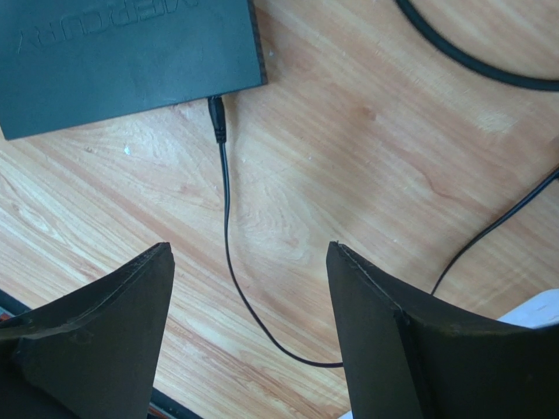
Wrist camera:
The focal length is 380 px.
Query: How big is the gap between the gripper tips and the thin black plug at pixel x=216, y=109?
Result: 9.5 centimetres
